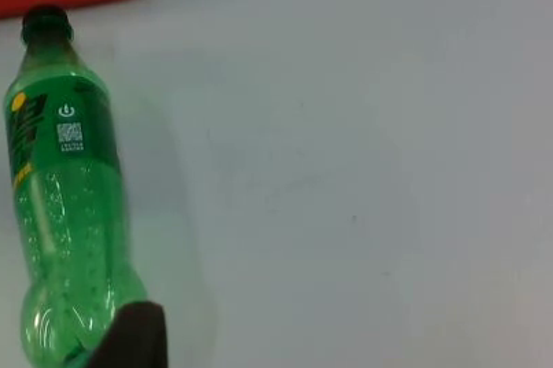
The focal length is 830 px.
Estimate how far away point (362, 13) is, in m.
0.565
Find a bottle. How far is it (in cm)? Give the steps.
Position in the image: (56, 106)
Endpoints: (15, 200), (122, 192)
Apparent size = sqrt((122 - 15)^2 + (200 - 192)^2) = 107 px
Physical size: about 5.4 cm
Distance = focal length * physical size / apparent size = 830 * 5.4 / 107 = 41.9 cm
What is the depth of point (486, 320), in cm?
42.1
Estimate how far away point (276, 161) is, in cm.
49.0
